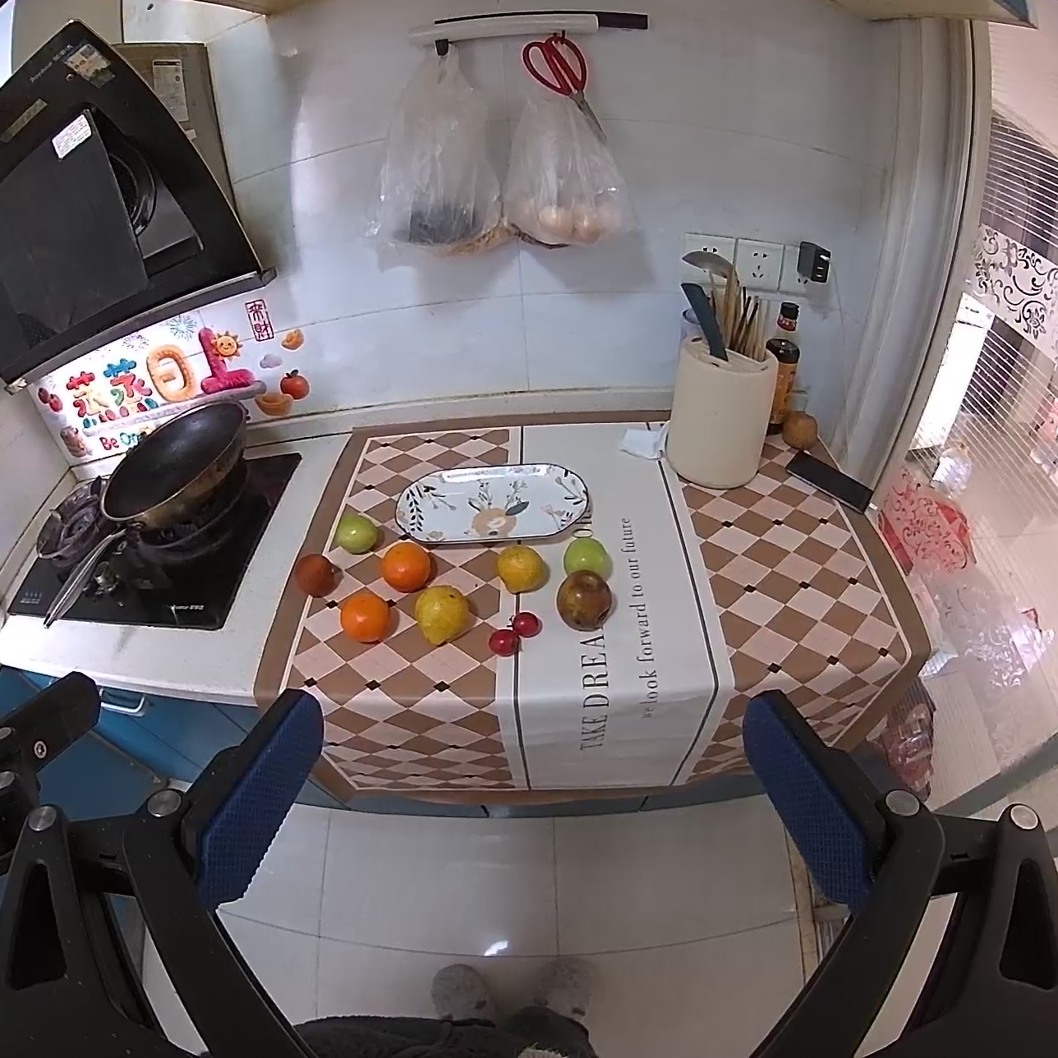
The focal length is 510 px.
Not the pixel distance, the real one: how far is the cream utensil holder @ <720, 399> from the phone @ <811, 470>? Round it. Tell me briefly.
About 26 cm.
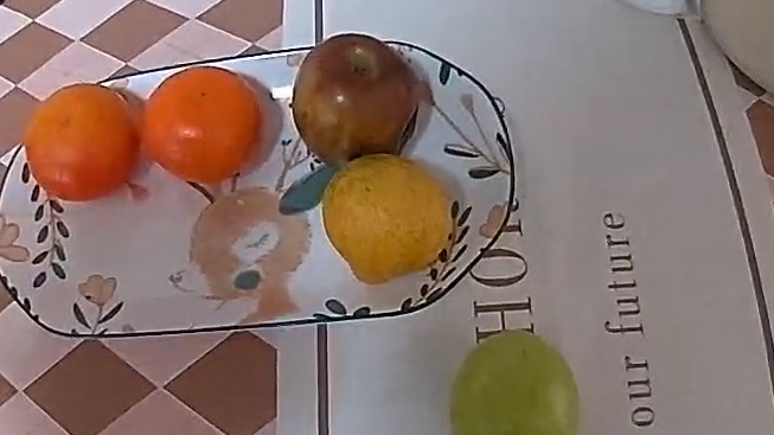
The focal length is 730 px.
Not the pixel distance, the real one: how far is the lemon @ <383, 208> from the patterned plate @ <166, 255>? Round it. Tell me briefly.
About 13 cm.
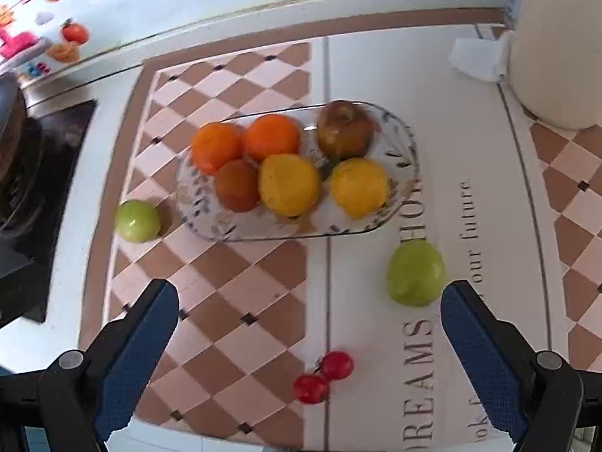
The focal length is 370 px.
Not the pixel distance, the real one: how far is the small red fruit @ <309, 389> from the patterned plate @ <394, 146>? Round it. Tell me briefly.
About 27 cm.
